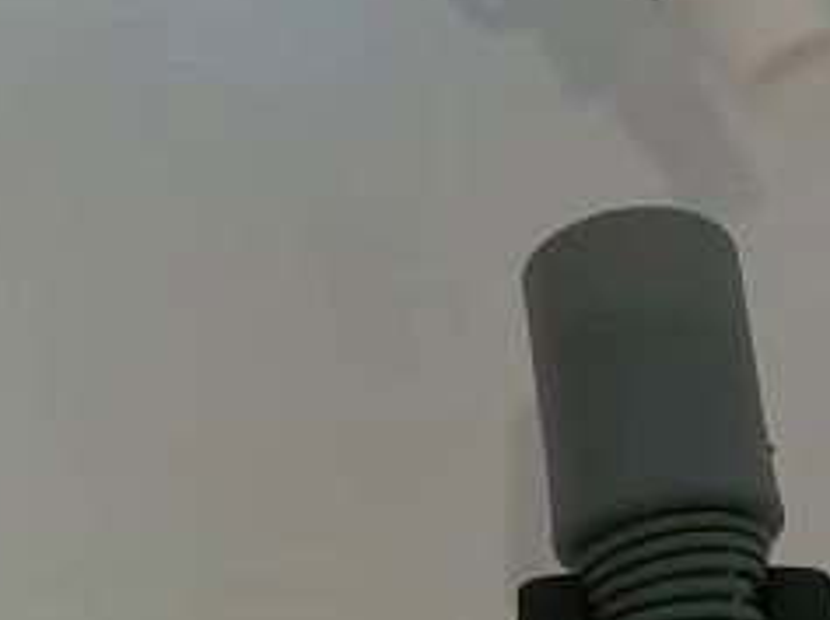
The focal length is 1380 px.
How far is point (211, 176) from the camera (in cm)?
30.2
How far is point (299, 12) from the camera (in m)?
0.325
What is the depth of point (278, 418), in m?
0.277
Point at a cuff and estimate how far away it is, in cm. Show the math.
Position in the image: (642, 366)
Opposite edges: (539, 398), (753, 361)
Apparent span = √((753 - 539)² + (398 - 361)²) = 217 px
Actual span ≈ 2.7 cm
Depth = focal length × actual span / apparent span = 1380 × 2.7 / 217 = 17.2 cm
